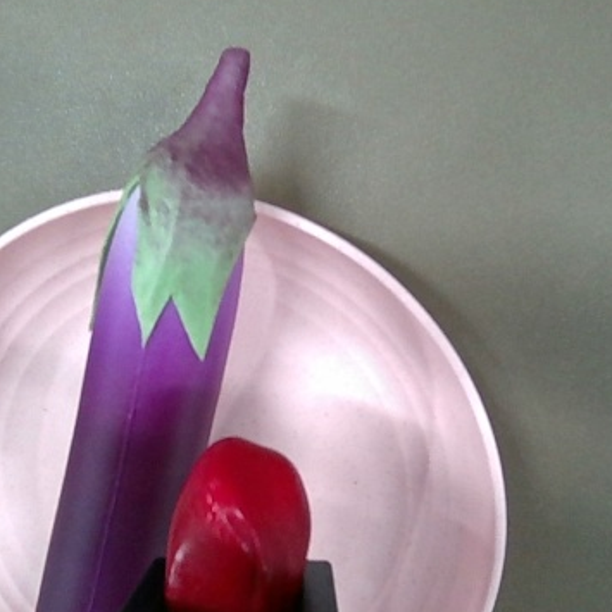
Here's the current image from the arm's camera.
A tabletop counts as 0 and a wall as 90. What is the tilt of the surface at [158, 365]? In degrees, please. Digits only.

17

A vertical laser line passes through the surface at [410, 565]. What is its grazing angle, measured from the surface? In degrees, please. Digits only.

67

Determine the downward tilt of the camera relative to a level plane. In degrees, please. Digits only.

80

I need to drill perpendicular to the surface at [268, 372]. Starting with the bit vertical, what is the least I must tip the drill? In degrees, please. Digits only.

3

